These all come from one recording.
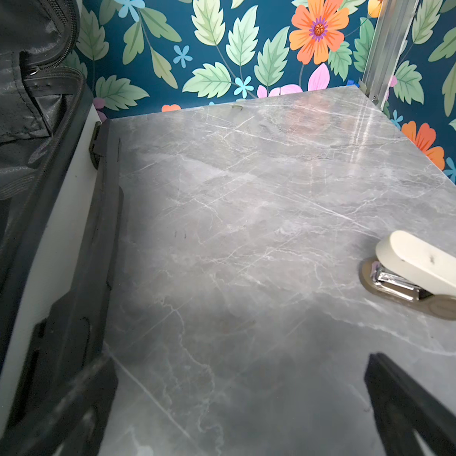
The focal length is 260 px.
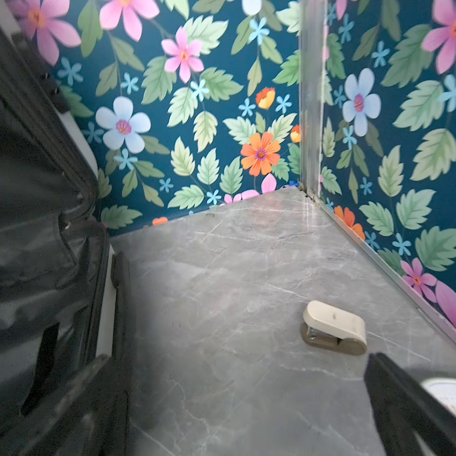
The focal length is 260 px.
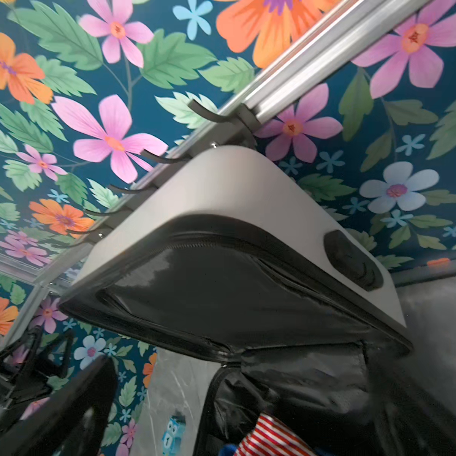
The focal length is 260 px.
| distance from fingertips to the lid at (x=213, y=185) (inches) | 4 |
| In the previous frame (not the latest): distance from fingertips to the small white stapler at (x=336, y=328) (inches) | 8 |
